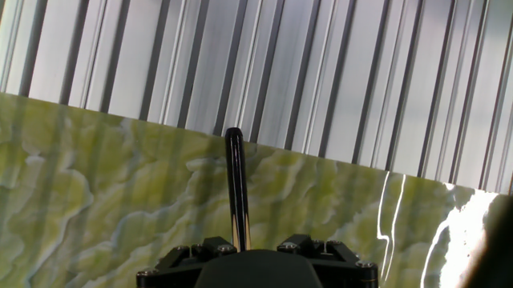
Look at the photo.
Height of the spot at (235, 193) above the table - 2.2cm
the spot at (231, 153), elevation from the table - 1.8cm
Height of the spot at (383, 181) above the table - 0.0cm
